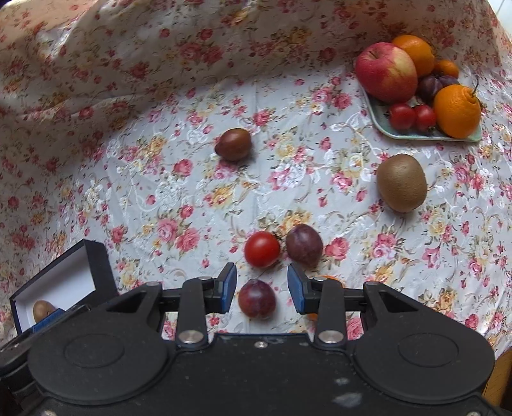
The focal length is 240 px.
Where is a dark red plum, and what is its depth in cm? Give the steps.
Position in the image: (257, 299)
Opposite edges: (237, 299), (276, 299)
Size in pixels = 276 - 237 = 39 px
True size: about 3.4 cm
Distance = focal length * true size / size in pixels = 240 * 3.4 / 39 = 20.9 cm
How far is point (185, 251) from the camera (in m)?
0.241
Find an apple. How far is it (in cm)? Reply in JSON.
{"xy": [385, 72], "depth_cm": 19.0}
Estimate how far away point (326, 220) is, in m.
0.227
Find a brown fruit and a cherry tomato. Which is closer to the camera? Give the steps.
Brown fruit: at (233, 144), depth: about 23.4 cm
Cherry tomato: at (262, 249), depth: about 20.5 cm
Comparison: 20.5 < 23.4
Closer: cherry tomato
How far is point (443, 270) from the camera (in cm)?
19.4
